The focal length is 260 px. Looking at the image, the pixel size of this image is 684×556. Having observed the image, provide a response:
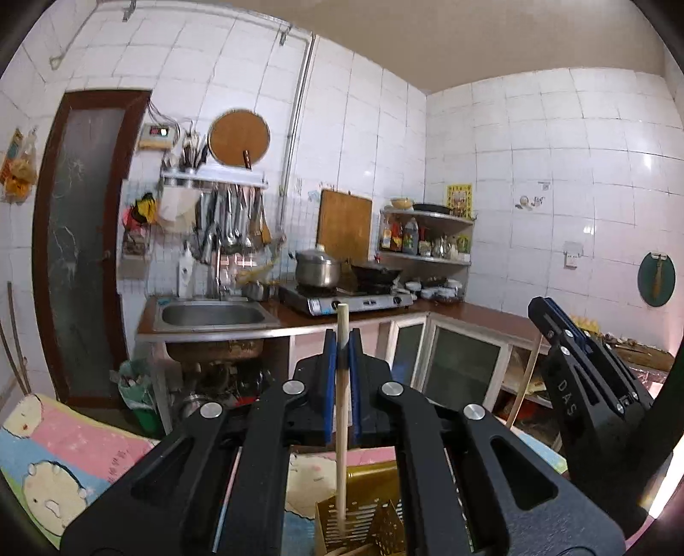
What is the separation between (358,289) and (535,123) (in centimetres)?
183.4

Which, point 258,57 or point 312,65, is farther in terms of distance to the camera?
point 312,65

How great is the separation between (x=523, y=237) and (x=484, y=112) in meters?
1.11

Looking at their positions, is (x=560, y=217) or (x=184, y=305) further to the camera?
(x=560, y=217)

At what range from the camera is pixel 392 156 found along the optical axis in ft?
6.55

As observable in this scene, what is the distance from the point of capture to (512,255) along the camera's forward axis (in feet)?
5.30

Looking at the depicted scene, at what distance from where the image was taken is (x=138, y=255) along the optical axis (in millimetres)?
938

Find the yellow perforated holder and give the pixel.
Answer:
(363, 526)

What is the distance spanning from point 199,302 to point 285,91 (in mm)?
1373

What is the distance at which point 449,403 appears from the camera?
1.40 m

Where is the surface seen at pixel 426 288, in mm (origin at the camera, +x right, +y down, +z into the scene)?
(667, 129, 2000)

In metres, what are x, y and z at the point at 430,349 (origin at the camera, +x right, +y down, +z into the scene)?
(0.550, 0.477, 1.523)

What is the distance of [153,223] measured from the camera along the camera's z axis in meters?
1.05

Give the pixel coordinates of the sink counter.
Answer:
[213,317]

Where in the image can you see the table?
(64, 462)

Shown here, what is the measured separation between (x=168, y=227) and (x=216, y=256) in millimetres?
298

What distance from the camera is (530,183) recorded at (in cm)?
146.5

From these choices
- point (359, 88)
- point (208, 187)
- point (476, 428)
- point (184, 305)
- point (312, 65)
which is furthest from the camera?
point (359, 88)

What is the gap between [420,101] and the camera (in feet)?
6.98

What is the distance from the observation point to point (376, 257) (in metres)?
1.97
